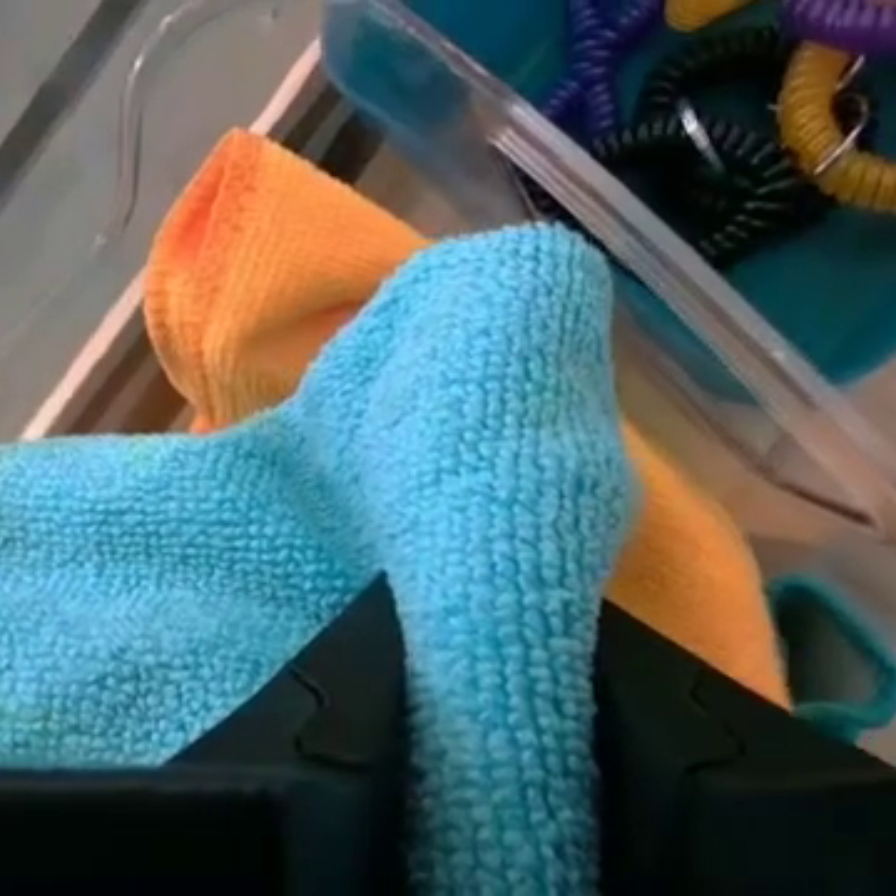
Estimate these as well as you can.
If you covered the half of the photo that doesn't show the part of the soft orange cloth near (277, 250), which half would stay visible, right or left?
left
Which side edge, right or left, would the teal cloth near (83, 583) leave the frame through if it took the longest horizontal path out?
right
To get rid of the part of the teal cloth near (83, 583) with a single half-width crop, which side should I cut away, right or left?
left
